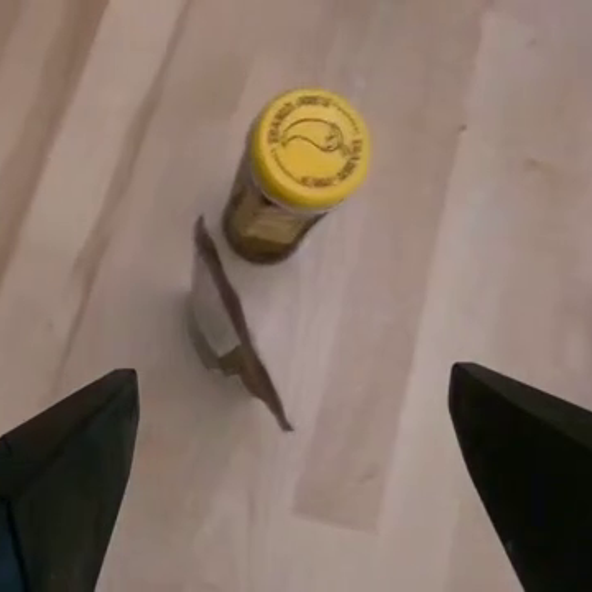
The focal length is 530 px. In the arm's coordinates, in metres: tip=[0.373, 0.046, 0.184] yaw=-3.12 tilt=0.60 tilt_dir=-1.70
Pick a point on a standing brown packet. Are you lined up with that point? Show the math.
Standing brown packet: pixel (234, 336)
Spot straight below the gripper: (222, 411)
Error right in the picture ≈ -0.002 m
Error up in the picture ≈ 0.025 m
Picture right, in the arm's axes = (cos(yaw), sin(yaw)) = (cos(-3.12), sin(-3.12)) = (-1.000, -0.022)
Picture up, in the arm's axes = (-sin(yaw), cos(yaw)) = (0.022, -1.000)
Move = error right * picture right + error up * picture up = -0.002 * (-1.000, -0.022) + 0.025 * (0.022, -1.000) = (0.003, -0.025) m
Target = tip + move = (0.373, 0.046) + (0.003, -0.025) = (0.376, 0.021) m
Length of the move = sqrt(0.003^2 + (-0.025)^2) = 0.025 m
Lined up (within 0.02 m)? 0.025 >= 0.02, so no
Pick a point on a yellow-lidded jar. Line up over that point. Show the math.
Yellow-lidded jar: pixel (303, 161)
Spot straight below the gripper: (222, 411)
Error right in the picture ≈ 0.023 m
Error up in the picture ≈ 0.093 m
Picture right, in the arm's axes = (cos(yaw), sin(yaw)) = (cos(-3.12), sin(-3.12)) = (-1.000, -0.022)
Picture up, in the arm's axes = (-sin(yaw), cos(yaw)) = (0.022, -1.000)
Move = error right * picture right + error up * picture up = 0.023 * (-1.000, -0.022) + 0.093 * (0.022, -1.000) = (-0.021, -0.094) m
Target = tip + move = (0.373, 0.046) + (-0.021, -0.094) = (0.352, -0.048) m
Length of the move = sqrt((-0.021)^2 + (-0.094)^2) = 0.096 m
Lined up before moving (within 0.02 m)? 0.096 >= 0.02, so no
